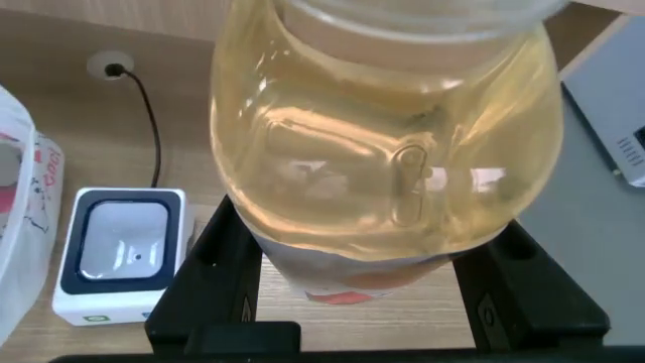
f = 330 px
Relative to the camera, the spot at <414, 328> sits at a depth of 38.5 cm.
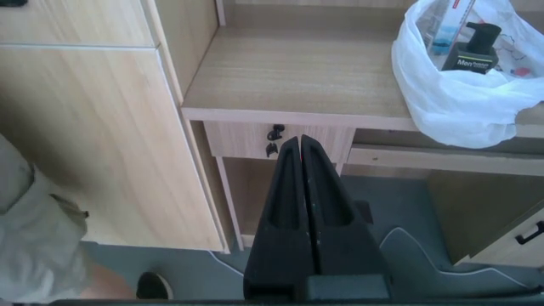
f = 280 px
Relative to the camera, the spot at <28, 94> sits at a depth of 49.4 cm.
